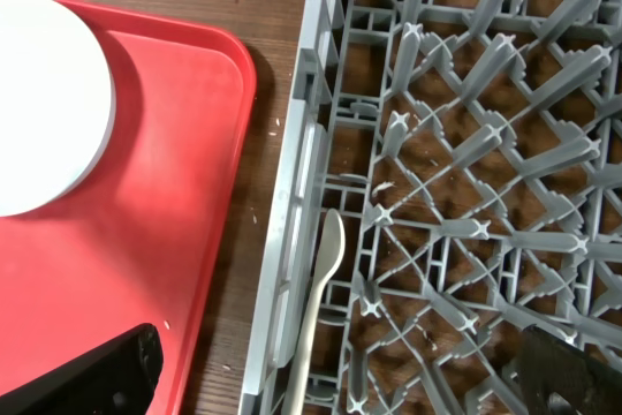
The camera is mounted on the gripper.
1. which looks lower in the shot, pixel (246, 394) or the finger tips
pixel (246, 394)
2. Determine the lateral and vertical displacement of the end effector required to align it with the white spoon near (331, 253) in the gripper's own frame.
left: 6 millimetres; down: 71 millimetres
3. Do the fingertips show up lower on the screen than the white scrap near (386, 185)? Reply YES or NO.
YES
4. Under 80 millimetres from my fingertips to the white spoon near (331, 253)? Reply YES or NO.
NO
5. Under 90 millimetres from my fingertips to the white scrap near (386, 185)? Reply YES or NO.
NO
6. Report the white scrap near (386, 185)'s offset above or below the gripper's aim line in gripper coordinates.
down: 36 millimetres
